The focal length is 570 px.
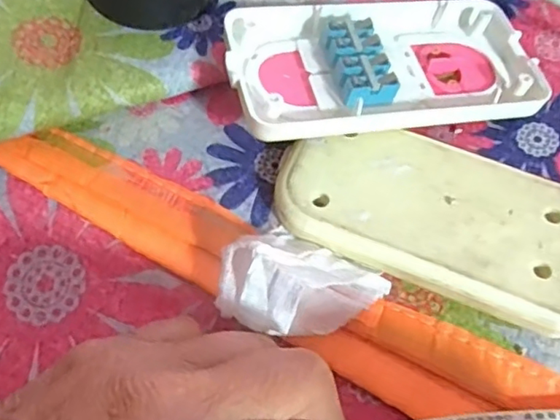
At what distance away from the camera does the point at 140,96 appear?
22.5 cm

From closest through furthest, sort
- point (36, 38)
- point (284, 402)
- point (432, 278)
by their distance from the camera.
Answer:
point (284, 402) → point (432, 278) → point (36, 38)

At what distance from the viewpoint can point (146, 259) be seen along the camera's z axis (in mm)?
213

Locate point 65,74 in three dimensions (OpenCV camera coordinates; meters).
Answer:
(-0.082, -0.052, 0.215)

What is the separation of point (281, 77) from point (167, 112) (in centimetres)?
4.9

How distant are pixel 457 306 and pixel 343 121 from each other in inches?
3.14

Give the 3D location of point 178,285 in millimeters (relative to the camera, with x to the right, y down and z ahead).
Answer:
(-38, 28, 210)

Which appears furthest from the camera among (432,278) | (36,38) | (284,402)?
(36,38)

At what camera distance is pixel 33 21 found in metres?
0.224

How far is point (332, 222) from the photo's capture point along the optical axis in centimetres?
20.3

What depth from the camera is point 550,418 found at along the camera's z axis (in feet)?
0.618

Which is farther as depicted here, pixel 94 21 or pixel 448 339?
pixel 94 21

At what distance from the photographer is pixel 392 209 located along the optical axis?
0.682 ft

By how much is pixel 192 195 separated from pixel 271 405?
0.095 m

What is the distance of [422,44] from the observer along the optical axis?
0.249 metres

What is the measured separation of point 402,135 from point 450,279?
5.9 centimetres

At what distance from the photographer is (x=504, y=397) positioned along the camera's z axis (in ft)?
0.646

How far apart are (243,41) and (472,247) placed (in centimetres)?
11.8

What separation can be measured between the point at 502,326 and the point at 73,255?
6.26 inches

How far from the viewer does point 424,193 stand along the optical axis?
211 mm

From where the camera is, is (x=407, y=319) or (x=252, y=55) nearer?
(x=407, y=319)

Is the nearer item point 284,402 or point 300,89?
point 284,402

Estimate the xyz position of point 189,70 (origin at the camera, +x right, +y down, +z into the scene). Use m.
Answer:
(-0.037, -0.057, 0.230)
